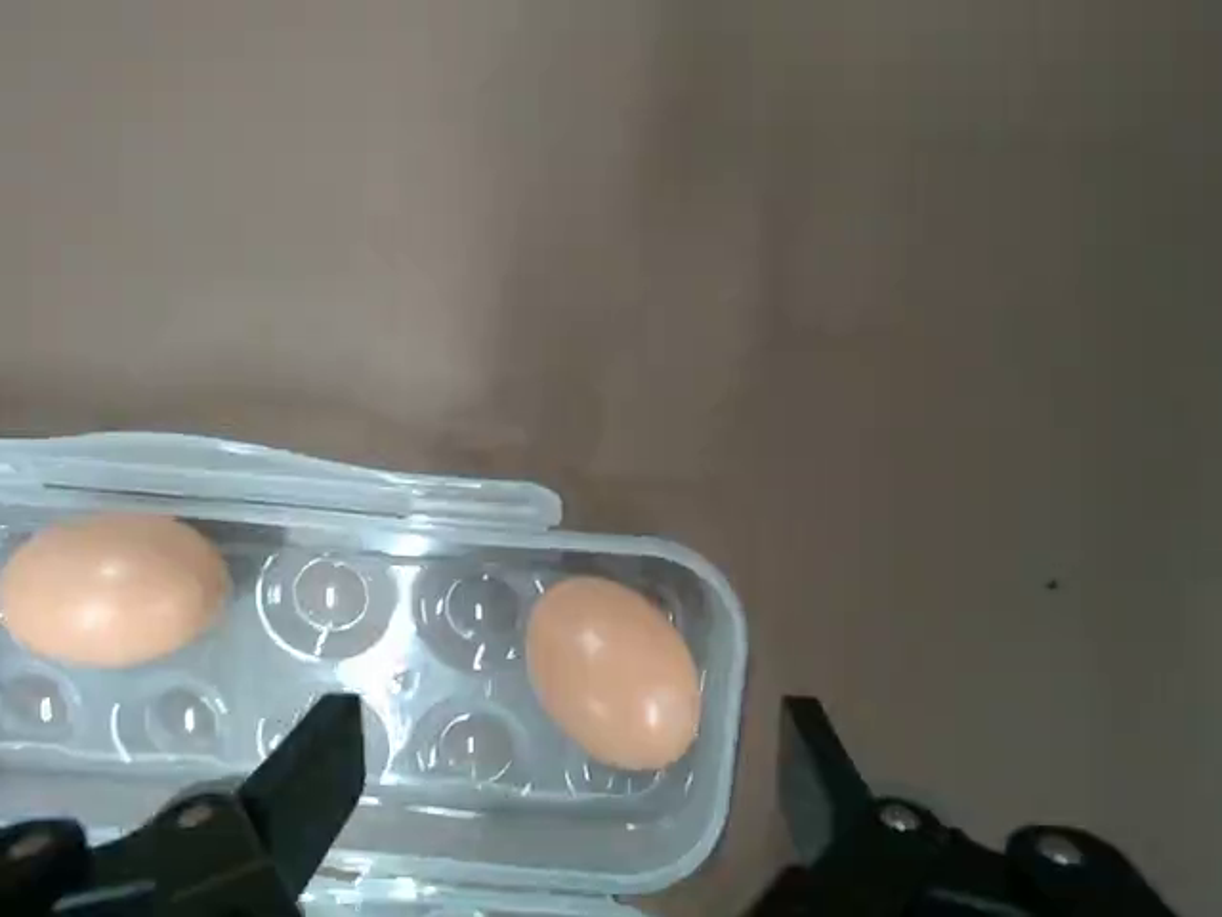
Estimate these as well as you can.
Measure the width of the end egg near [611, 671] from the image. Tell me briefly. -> From the image, the width of the end egg near [611, 671] is estimated at 4.1cm.
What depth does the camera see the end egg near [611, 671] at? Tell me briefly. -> The camera is separated from the end egg near [611, 671] by 19.3cm.
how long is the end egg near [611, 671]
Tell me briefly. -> The estimate for the length of the end egg near [611, 671] is 5.7cm.
